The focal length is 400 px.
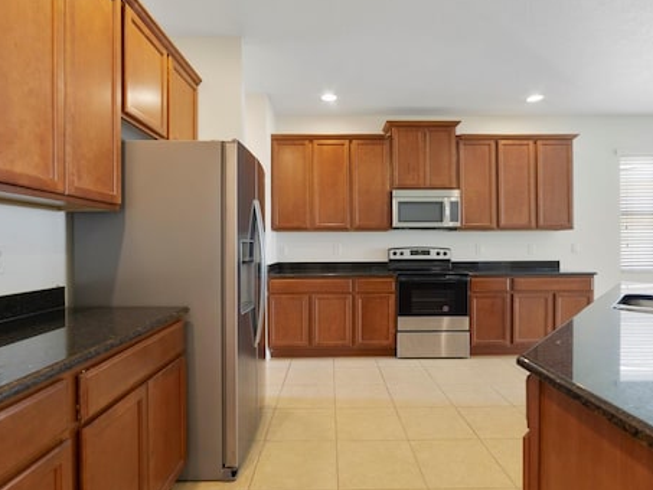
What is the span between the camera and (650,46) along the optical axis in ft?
10.1

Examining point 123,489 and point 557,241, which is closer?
point 123,489

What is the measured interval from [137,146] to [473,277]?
3401 millimetres

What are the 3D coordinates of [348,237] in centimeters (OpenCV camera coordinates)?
(26, -9, 474)

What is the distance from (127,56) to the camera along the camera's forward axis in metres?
2.01

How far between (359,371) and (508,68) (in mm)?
3020

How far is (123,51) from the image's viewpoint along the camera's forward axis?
199cm

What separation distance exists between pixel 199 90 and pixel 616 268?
4.92m

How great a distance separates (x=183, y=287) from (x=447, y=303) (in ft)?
9.62

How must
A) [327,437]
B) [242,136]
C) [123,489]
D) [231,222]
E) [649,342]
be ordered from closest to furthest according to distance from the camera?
[649,342] → [123,489] → [231,222] → [327,437] → [242,136]

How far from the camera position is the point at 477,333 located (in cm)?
418

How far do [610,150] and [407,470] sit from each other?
4602 millimetres

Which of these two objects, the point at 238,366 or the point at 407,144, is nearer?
the point at 238,366

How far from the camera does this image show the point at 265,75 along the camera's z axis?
367 centimetres

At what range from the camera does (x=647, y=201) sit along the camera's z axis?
4.70 metres

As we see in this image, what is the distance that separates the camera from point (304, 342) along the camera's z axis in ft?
13.7

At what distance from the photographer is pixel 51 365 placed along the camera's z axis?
1088 millimetres

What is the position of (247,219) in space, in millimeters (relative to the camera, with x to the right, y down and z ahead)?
(-425, -134, 2202)

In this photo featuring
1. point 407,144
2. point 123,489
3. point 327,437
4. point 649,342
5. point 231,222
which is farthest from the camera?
point 407,144

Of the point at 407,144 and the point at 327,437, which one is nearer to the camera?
the point at 327,437

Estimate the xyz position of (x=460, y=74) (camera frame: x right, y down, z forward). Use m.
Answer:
(1.21, -1.54, 3.62)

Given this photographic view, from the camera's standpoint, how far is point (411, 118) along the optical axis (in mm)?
4756

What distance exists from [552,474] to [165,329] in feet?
4.97
